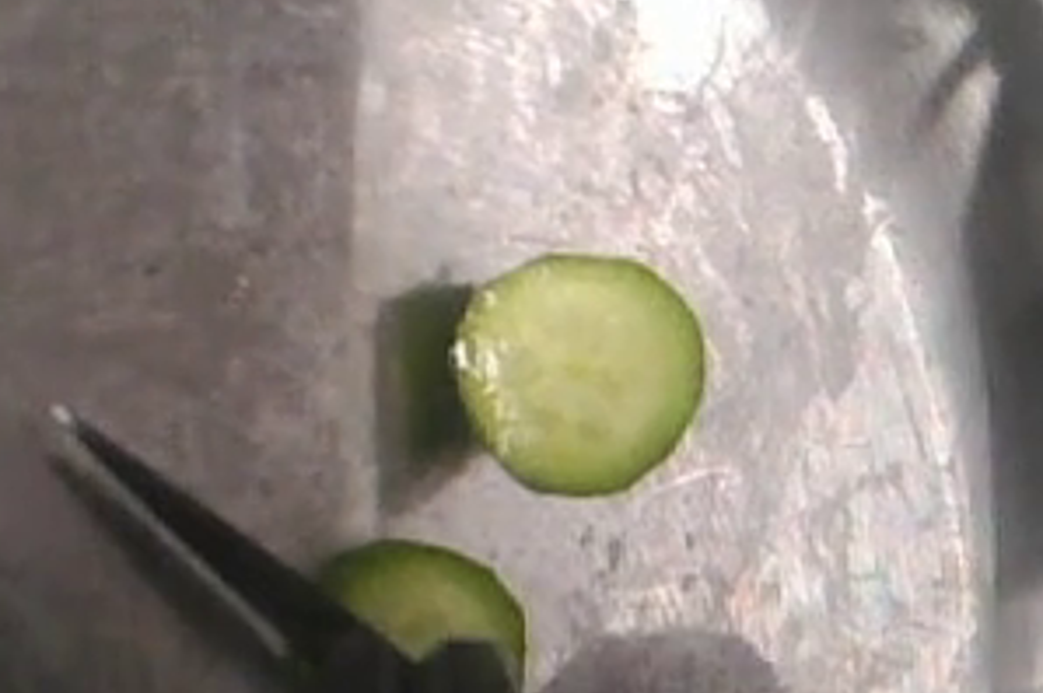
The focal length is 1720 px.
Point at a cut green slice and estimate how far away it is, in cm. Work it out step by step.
Position in the image: (575, 348)
Opposite edges: (456, 376), (705, 376)
Size in pixels = 705 - 456 = 249 px
Actual size ≈ 2.5 cm
Depth = focal length × actual size / size in pixels = 1720 × 2.5 / 249 = 17.3 cm
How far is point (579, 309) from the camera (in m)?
0.16
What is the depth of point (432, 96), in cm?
17.0
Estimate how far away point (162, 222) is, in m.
0.15
